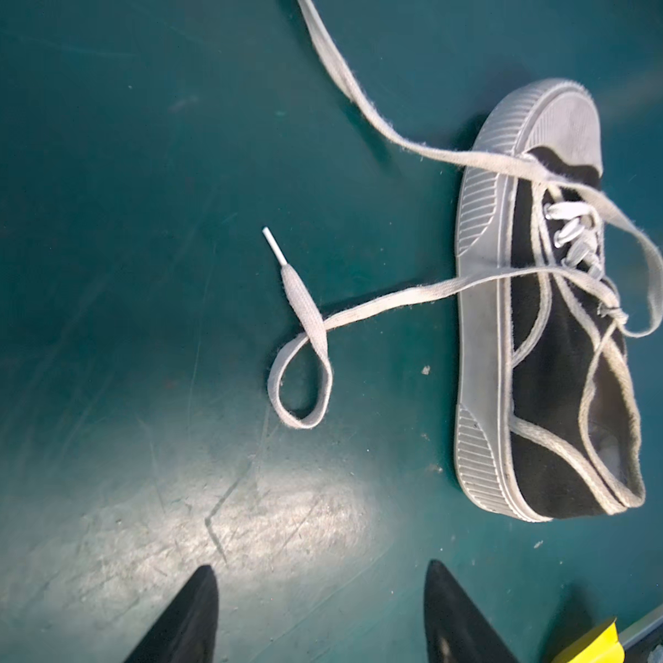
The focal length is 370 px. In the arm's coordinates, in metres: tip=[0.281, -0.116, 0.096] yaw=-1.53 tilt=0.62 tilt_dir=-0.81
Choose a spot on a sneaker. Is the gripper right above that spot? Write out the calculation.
Sneaker: pixel (545, 410)
Where the gripper would land: (226, 468)
Error right in the image: about 0.148 m
Error up in the image: about 0.021 m
Image right, in the arm's axes = (cos(yaw), sin(yaw)) = (cos(-1.53), sin(-1.53)) = (0.041, -0.999)
Image up, in the arm's axes = (-sin(yaw), cos(yaw)) = (0.999, 0.041)
Move = error right * image right + error up * image up = 0.148 * (0.041, -0.999) + 0.021 * (0.999, 0.041) = (0.027, -0.147) m
Goal = tip + move = (0.281, -0.116) + (0.027, -0.147) = (0.308, -0.263) m
Distance to move = sqrt(0.027^2 + (-0.147)^2) = 0.149 m
Lined up (within 0.02 m)? 0.149 >= 0.02, so no
